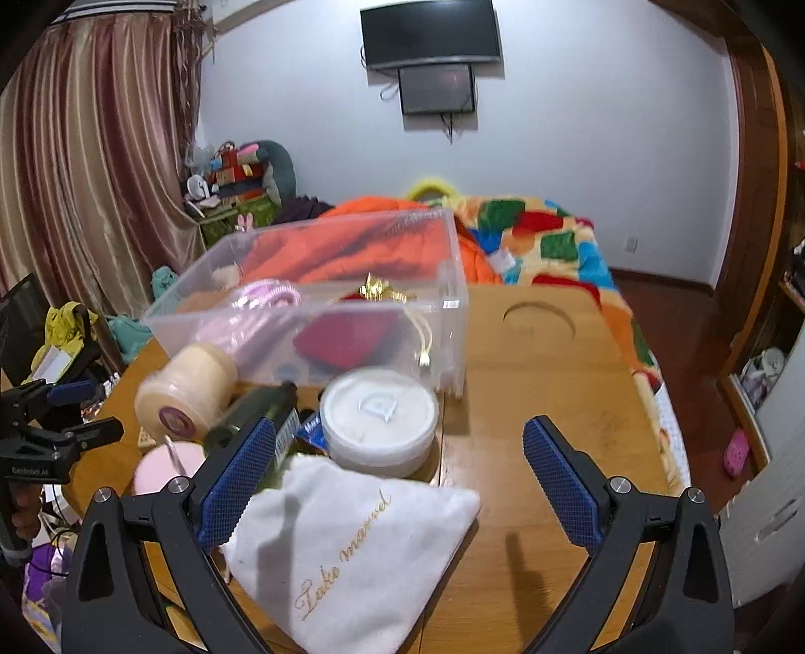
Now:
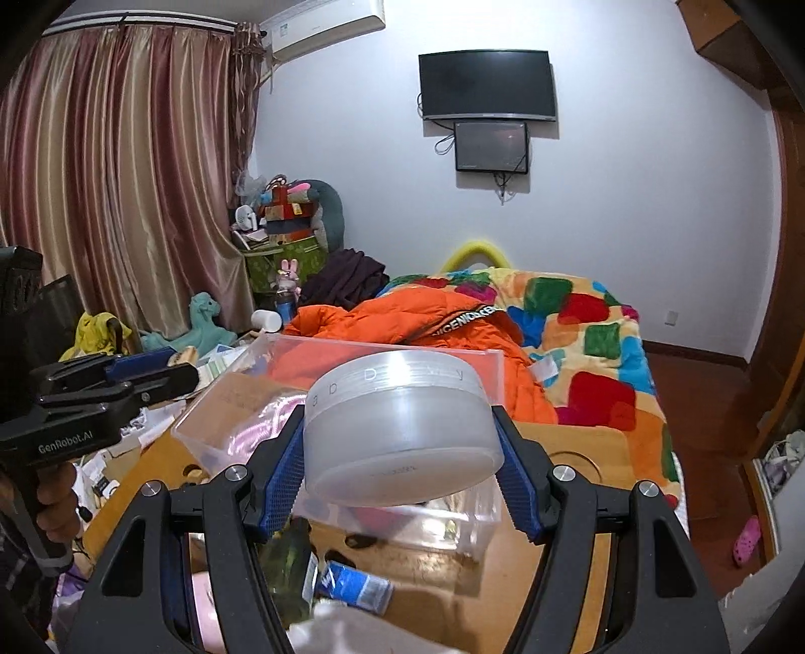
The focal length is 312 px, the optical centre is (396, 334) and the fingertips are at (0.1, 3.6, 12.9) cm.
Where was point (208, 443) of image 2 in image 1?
[183, 315]
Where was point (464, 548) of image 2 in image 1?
[443, 380]
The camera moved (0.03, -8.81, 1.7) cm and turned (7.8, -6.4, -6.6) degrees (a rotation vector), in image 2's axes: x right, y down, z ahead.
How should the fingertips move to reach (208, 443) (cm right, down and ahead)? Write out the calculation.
Same point in image 1: (183, 315)
Lens distortion: too large to triangulate
Depth by eye ≈ 23.6 cm
Right of the camera ≈ -17.3 cm
Down from the camera ≈ 10.1 cm
Offset = (right, down, depth) − fingertips = (-17.3, 10.1, 23.6) − (0.1, 3.6, 12.9) = (-17.4, 6.5, 10.7) cm
Between the fingers? no
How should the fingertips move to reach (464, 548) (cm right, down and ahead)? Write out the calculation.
Same point in image 1: (443, 380)
Lens distortion: too large to triangulate
Depth by eye ≈ 17.0 cm
Right of the camera ≈ 4.6 cm
Down from the camera ≈ 14.4 cm
Offset = (right, down, depth) − fingertips = (4.6, 14.4, 17.0) − (0.1, 3.6, 12.9) = (4.5, 10.8, 4.1) cm
Between the fingers? no
